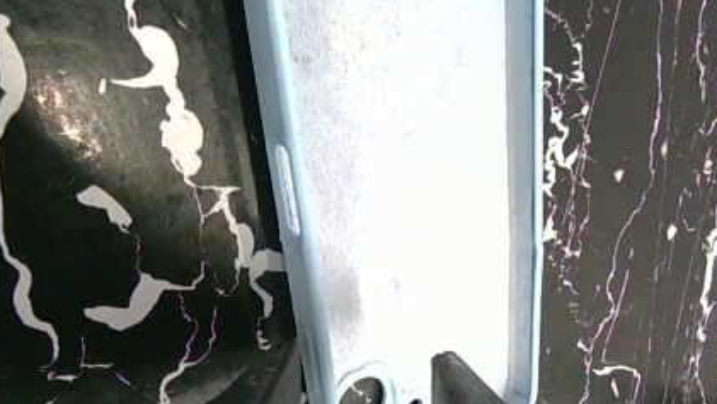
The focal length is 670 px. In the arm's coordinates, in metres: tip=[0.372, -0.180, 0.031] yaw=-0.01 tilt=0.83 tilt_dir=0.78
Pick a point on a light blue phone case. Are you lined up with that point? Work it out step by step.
Light blue phone case: at (395, 5)
Going straight down, the gripper lands at: (338, 344)
Offset right in the picture ≈ 0.016 m
Offset up in the picture ≈ 0.075 m
Picture right, in the arm's axes = (cos(yaw), sin(yaw)) = (cos(-0.01), sin(-0.01)) = (1.000, -0.010)
Picture up, in the arm's axes = (-sin(yaw), cos(yaw)) = (0.010, 1.000)
Move = offset right * picture right + offset up * picture up = 0.016 * (1.000, -0.010) + 0.075 * (0.010, 1.000) = (0.017, 0.075) m
Target = tip + move = (0.372, -0.180) + (0.017, 0.075) = (0.389, -0.105) m
Distance to move = sqrt(0.017^2 + 0.075^2) = 0.077 m
Lined up (within 0.02 m)? 0.077 >= 0.02, so no
